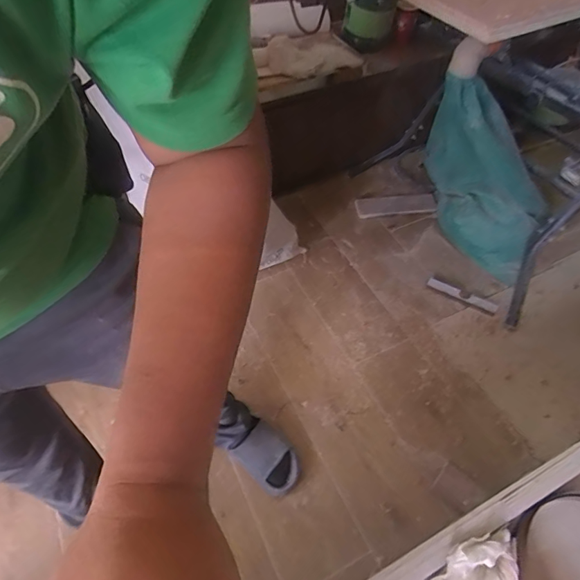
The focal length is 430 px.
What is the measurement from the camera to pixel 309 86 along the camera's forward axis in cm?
142.4

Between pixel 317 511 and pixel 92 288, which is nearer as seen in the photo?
pixel 92 288

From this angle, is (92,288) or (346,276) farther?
(346,276)

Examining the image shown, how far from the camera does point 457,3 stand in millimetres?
581

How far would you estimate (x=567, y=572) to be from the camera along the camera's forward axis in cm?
60.8

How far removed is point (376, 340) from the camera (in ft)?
4.040

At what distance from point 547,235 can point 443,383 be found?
0.490m

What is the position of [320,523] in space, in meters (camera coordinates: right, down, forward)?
(0.067, 0.521, 0.961)

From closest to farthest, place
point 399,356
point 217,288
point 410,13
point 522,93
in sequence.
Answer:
point 217,288, point 522,93, point 399,356, point 410,13

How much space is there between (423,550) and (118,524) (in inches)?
21.45

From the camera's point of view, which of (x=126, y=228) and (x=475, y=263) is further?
(x=475, y=263)

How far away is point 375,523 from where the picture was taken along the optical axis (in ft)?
3.127

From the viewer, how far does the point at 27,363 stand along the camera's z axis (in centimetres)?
47.7

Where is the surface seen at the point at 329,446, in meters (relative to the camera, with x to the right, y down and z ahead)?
(0.097, 0.387, 1.066)

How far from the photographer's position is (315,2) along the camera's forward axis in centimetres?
156.4

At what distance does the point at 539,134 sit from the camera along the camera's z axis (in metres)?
1.501

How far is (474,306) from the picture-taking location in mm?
1268

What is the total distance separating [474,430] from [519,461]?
11.4 centimetres

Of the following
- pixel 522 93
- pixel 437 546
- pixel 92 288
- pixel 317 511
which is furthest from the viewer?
pixel 522 93

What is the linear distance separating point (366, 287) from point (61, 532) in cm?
101.5

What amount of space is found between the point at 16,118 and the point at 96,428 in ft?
3.526

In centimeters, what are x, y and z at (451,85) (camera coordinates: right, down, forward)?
(43.7, -55.3, 116.3)

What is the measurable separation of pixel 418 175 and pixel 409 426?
0.987 metres
